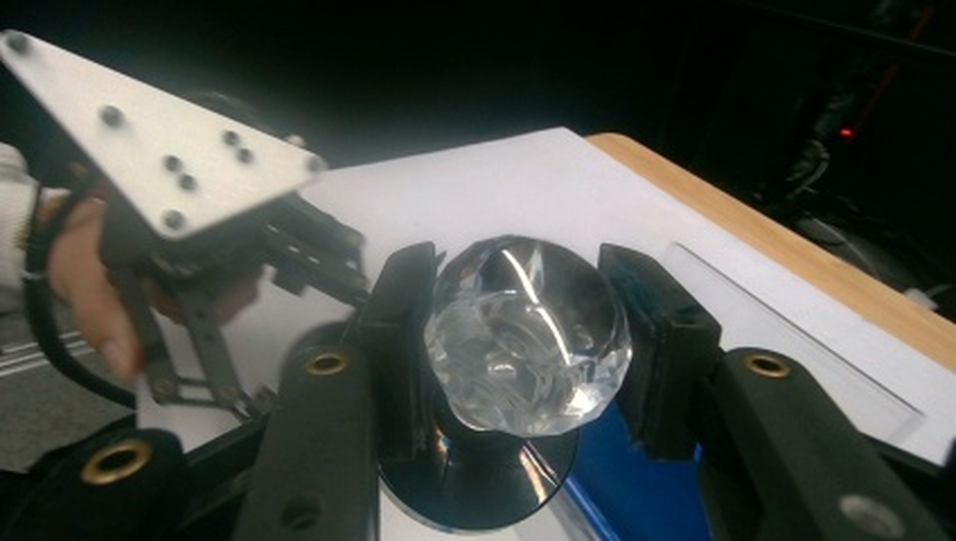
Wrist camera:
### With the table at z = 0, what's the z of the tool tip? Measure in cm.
17.4 centimetres

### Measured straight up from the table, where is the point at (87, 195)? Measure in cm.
13.0 centimetres

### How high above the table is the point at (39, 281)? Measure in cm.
9.2 centimetres

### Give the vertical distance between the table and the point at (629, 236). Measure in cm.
0.0 centimetres

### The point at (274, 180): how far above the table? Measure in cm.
16.3 centimetres

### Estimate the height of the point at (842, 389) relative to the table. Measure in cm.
7.7 centimetres

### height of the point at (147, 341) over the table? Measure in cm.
10.6 centimetres

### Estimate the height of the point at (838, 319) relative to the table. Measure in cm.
0.0 centimetres

